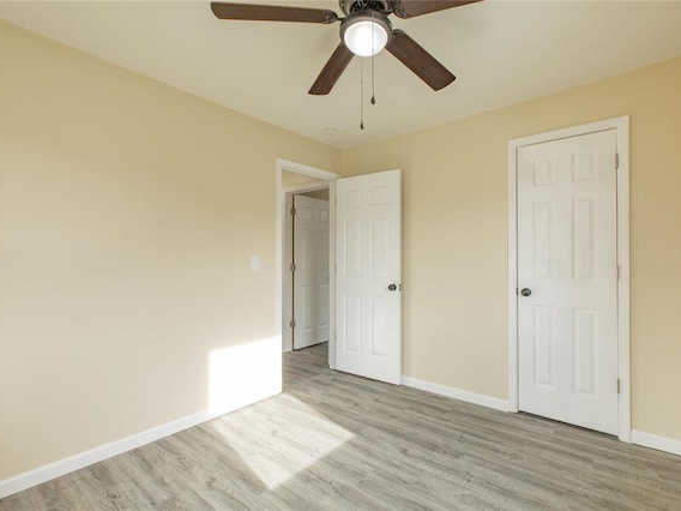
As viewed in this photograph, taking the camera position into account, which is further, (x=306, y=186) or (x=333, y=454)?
(x=306, y=186)

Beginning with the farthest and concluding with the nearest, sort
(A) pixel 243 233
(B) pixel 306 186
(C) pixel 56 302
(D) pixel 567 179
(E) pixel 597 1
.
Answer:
(B) pixel 306 186
(A) pixel 243 233
(D) pixel 567 179
(C) pixel 56 302
(E) pixel 597 1

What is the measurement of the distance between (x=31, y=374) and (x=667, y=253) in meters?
3.82

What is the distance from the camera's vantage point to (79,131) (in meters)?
2.19

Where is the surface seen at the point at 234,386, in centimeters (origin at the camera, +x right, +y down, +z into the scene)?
(-87, 108, 296)

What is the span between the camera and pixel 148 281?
246 centimetres

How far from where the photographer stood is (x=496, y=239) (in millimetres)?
2908

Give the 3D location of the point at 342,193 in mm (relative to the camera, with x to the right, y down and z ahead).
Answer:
(24, -662, 3829)

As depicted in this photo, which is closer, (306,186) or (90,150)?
(90,150)

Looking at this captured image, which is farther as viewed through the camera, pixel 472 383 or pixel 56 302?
pixel 472 383

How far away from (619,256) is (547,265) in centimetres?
44

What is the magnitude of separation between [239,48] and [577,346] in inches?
119

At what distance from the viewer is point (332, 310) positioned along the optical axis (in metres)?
3.98

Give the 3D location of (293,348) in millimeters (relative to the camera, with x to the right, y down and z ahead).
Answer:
(-623, 1234, 4759)

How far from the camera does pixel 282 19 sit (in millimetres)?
1524

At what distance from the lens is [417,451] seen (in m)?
2.27

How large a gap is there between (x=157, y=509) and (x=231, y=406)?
113 cm

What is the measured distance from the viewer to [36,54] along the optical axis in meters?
2.03

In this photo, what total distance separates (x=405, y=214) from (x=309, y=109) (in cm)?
131

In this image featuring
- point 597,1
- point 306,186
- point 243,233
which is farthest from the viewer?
point 306,186

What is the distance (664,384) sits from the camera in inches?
87.0

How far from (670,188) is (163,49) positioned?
10.7ft

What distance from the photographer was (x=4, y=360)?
6.31 ft
